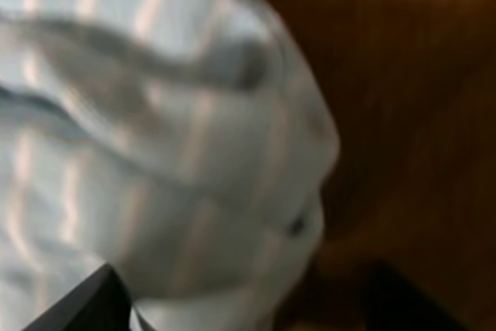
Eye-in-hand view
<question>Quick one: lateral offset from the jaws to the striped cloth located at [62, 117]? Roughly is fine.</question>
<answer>The sideways correction needed to align the end effector with the striped cloth located at [62, 117] is 4 cm left.</answer>
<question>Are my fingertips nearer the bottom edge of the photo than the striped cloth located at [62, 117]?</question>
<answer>Yes.</answer>
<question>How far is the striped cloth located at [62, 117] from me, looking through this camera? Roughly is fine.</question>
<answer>The depth of the striped cloth located at [62, 117] is 9 cm.</answer>
